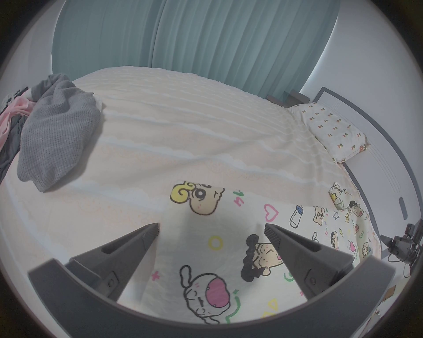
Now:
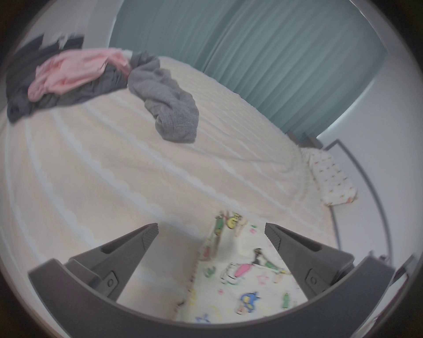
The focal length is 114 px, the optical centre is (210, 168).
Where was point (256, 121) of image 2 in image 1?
[223, 92]
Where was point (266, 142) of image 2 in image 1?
[244, 112]
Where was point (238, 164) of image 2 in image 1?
[183, 177]
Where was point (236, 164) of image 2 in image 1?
[177, 179]
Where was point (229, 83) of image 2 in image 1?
[183, 67]
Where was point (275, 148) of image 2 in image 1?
[259, 116]
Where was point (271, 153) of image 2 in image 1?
[256, 125]
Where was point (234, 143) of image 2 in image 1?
[177, 132]
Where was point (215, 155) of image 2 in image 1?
[123, 180]
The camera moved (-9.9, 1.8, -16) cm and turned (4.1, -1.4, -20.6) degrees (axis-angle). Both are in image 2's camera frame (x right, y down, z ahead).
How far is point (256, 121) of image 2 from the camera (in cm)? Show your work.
In image 1: (223, 92)
Lens distortion: too large to triangulate
Estimated depth ≈ 65.8 cm
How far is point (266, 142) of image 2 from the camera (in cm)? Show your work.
In image 1: (244, 112)
Lens distortion: too large to triangulate
Estimated depth ≈ 52.0 cm
